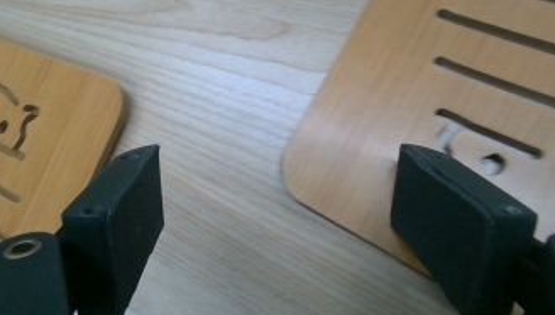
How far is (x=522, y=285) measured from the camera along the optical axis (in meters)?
0.067

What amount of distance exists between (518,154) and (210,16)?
0.114m

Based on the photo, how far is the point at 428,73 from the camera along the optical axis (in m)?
0.118

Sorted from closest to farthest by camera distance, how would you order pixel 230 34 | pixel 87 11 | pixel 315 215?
1. pixel 315 215
2. pixel 230 34
3. pixel 87 11

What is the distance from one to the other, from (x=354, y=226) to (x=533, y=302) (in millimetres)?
53

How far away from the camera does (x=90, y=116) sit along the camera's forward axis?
0.137 metres

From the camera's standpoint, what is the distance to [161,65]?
143mm

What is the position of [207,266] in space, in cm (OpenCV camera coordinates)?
(-2.4, 3.6, 12.2)

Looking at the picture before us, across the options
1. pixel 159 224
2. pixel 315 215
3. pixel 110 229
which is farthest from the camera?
pixel 315 215

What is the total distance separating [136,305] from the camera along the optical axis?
12.5 cm

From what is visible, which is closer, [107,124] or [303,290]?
[303,290]

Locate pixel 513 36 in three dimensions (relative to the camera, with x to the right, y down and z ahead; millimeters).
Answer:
(70, -36, 114)

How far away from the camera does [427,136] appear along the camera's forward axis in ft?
0.376

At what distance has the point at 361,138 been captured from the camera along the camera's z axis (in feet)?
0.391

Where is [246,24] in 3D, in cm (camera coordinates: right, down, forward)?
(-1.2, -5.1, 13.8)

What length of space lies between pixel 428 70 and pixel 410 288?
6.6 centimetres

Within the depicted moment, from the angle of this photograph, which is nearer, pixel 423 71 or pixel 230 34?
pixel 423 71

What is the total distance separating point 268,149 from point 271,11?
0.053 meters

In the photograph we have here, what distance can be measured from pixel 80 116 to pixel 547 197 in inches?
6.13

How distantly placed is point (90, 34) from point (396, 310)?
0.524 ft

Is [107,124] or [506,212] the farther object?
[107,124]

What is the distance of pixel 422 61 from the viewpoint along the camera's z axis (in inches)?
4.70

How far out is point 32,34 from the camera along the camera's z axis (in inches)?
6.49
